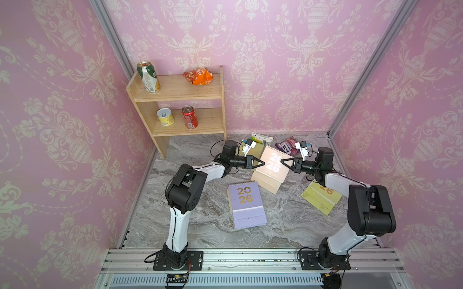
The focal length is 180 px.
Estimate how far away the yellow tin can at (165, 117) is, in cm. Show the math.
Real size ≈ 10.4 cm
Edge pixels: (163, 108), (167, 126)
Size in the image = √((167 - 163)² + (126 - 108)²) = 18 px
Depth = focal length · real size / size in the image = 180 · 10.4 / 18 = 104.0 cm
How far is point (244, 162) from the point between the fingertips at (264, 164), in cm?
10.8
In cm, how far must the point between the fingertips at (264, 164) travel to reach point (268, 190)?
14.6
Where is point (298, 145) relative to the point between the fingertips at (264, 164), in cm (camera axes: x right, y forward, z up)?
14.5, -5.8, 8.9
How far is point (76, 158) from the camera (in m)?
0.631
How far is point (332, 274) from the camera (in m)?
0.722
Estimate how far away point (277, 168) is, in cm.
88.0
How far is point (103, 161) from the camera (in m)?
0.753
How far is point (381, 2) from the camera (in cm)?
70.2
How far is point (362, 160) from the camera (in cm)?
97.0
